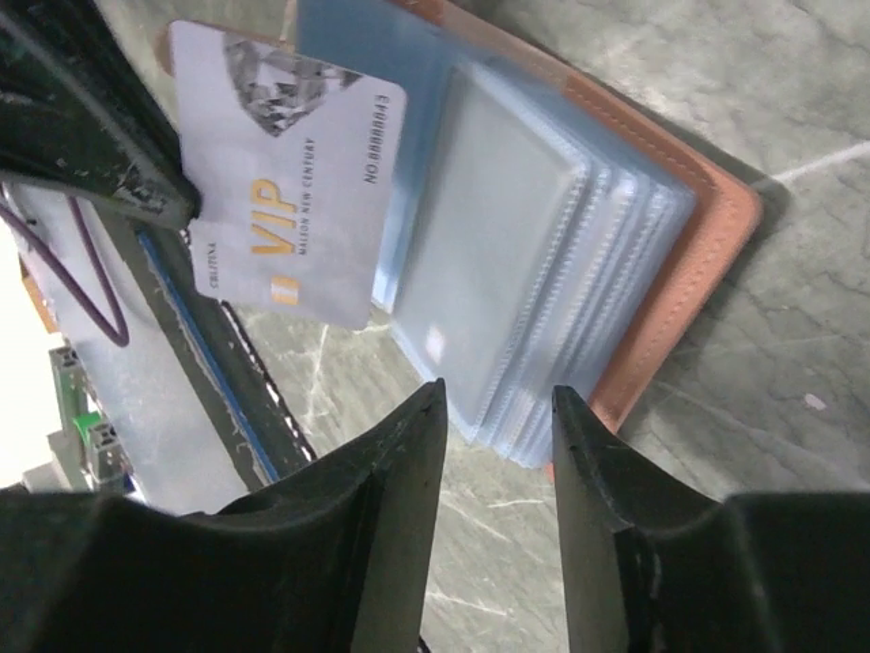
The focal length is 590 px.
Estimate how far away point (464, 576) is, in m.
0.254
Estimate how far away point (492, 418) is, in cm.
16.9
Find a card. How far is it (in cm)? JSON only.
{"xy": [290, 121], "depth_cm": 14.7}
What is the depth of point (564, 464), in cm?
10.8
